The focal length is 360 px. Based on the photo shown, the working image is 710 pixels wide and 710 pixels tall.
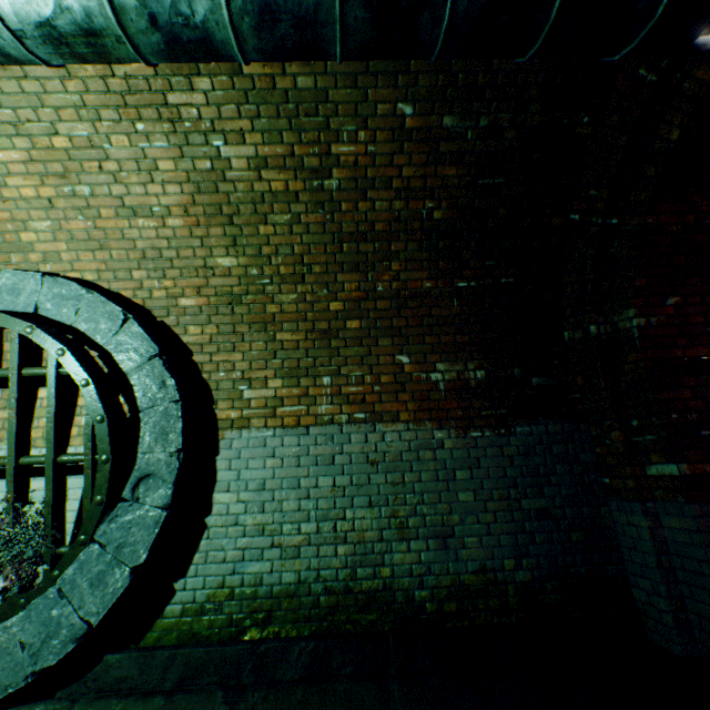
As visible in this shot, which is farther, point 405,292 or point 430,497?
point 405,292

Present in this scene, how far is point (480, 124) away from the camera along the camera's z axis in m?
2.99

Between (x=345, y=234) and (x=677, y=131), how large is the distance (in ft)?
8.41

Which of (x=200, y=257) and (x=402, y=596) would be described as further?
(x=200, y=257)

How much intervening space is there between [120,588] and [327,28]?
3794mm

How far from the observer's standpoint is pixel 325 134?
2.98 metres

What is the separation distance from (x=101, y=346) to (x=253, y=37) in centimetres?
275

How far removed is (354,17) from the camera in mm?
1625

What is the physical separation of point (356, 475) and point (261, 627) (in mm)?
1385

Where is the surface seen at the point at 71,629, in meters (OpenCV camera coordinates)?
(-2.05, 1.99, 2.57)

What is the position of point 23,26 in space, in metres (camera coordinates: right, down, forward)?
(-1.49, -1.48, 1.59)

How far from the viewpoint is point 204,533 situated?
10.0 feet

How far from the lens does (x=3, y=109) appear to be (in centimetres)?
275

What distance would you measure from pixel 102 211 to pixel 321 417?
2.74 meters

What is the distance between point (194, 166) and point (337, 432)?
2.67m

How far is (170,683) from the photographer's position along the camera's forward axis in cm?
263

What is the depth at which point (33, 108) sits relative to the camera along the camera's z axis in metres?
2.75

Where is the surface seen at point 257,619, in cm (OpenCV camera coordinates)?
(-78, 213, 286)

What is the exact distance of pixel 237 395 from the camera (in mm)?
3406

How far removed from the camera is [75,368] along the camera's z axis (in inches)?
112
